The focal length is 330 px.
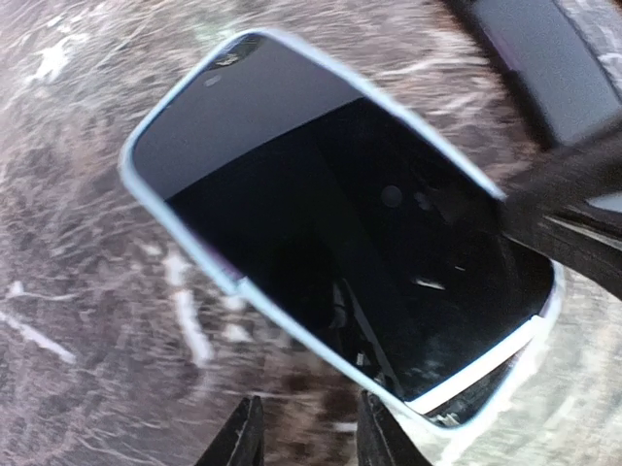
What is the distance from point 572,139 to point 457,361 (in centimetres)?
10.2

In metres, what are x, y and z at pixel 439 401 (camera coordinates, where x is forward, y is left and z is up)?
(0.096, -0.046, -0.056)

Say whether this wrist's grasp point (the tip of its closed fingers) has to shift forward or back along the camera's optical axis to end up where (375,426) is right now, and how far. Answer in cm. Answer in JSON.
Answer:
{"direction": "back", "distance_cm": 2.2}

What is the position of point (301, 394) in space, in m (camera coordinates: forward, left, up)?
(0.099, 0.000, -0.051)

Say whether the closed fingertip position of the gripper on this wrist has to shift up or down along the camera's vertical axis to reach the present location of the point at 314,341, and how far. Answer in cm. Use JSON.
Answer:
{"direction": "up", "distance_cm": 2.2}

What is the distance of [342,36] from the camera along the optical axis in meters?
0.119

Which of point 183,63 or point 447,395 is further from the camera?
point 183,63

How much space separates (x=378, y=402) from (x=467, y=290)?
47 millimetres

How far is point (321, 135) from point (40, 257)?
0.119 metres

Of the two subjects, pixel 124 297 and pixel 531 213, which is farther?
pixel 124 297

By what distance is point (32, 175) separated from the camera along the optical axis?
110 mm

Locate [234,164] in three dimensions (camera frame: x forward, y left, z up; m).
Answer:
(0.106, 0.022, 0.023)

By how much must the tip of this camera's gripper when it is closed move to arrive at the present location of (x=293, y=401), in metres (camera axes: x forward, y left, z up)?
(0.006, 0.005, 0.000)

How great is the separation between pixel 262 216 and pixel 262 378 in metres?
0.051

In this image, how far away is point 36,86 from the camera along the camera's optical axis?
117 millimetres

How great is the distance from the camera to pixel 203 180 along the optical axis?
10.6cm

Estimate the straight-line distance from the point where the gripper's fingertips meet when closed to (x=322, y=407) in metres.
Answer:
0.007

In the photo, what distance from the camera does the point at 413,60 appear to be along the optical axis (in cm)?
11.8

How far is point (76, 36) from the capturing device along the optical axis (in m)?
0.121

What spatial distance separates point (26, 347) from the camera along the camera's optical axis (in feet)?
0.325

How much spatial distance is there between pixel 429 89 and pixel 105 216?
0.131 m

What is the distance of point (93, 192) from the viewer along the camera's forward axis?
0.356 feet

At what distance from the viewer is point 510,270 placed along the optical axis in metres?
0.100

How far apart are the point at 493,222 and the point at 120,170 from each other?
13.5 cm
